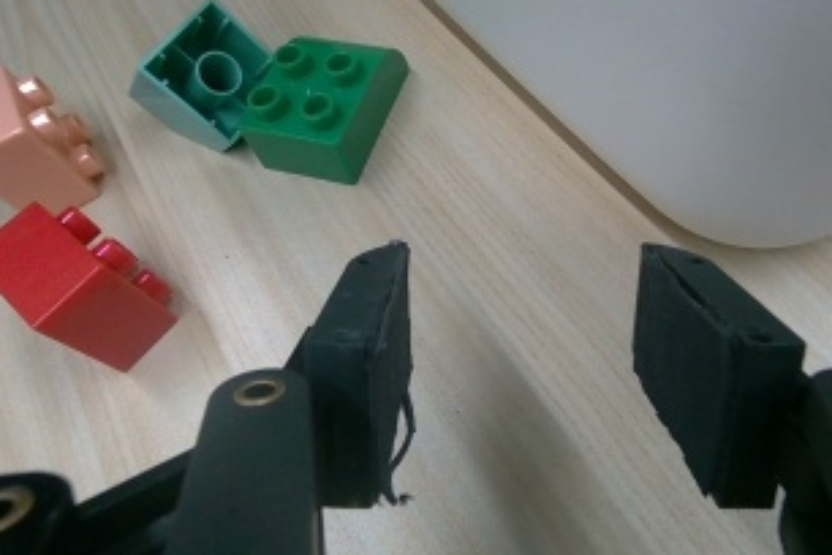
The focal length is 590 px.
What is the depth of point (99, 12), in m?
0.23
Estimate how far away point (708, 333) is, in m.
0.07
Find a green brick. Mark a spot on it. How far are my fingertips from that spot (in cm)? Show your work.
Where the fingertips would meet: pixel (518, 295), depth ~ 11.2 cm
Green brick: pixel (322, 96), depth ~ 16.1 cm
Ahead = object depth - fingertip depth = 16.1 - 11.2 = 4.9 cm
Right of the fingertips ~ -5.0 cm
Down from the fingertips ~ -5.1 cm
Total distance = sqrt(ahead**2 + right**2 + down**2) = sqrt(4.9**2 + (-5.0)**2 + (-5.1)**2) = 8.7 cm
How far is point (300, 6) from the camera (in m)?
0.21
